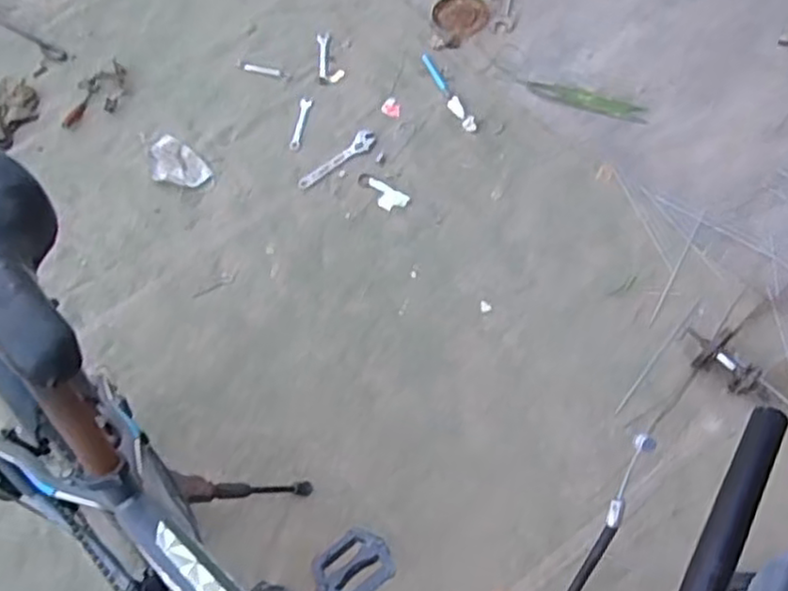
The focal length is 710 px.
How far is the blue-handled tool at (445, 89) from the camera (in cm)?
153.6
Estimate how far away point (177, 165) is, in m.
1.479
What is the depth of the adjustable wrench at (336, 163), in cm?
147.6
